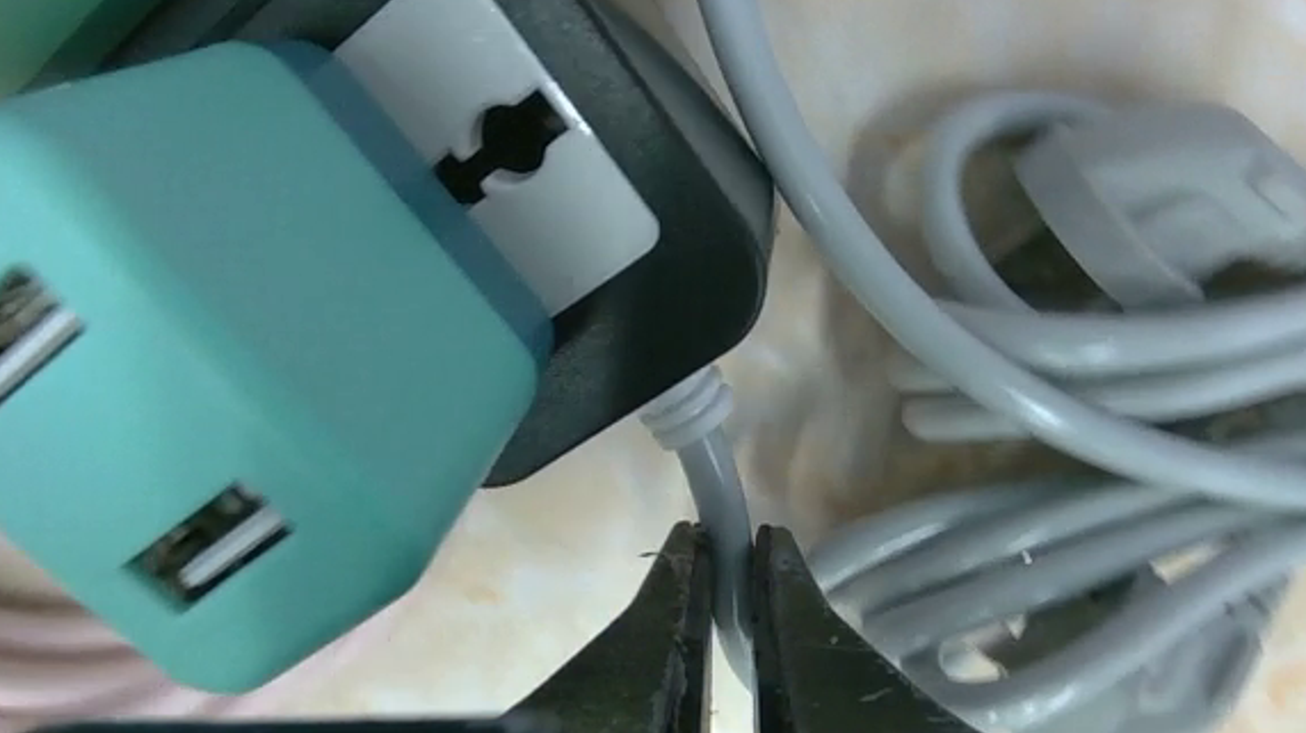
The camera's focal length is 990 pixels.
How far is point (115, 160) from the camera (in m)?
0.072
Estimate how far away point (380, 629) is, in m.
0.171
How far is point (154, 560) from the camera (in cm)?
7.9
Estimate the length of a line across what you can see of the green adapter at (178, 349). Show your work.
True span ~ 5.0 cm
Edge pixels: (5, 531), (390, 128)
Span in pixels = sqrt((390 - 5)**2 + (531 - 128)**2) = 557 px
